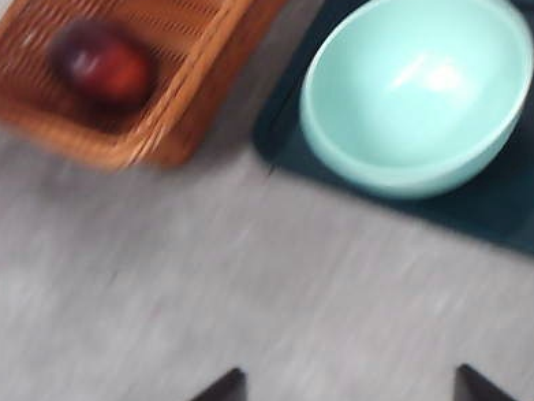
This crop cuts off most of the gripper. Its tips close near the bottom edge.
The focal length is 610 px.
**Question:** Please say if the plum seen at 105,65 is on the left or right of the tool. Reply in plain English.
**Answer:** Left for the plum seen at 105,65.

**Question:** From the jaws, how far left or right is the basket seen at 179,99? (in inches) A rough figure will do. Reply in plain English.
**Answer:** About 4 inches left, I think.

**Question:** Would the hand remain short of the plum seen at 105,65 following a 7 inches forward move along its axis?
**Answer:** yes

